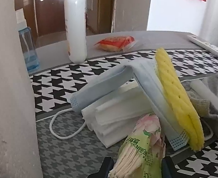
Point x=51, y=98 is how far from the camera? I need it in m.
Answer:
0.211 m or so.
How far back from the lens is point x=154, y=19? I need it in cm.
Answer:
It's about 125.4 cm away.
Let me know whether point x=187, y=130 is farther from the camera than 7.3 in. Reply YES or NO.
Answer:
NO
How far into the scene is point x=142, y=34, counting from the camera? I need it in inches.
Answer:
The camera is 17.4 in from point x=142, y=34.
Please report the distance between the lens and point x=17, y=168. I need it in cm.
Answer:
Approximately 7.3 cm.
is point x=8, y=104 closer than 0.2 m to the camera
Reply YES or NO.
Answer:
YES
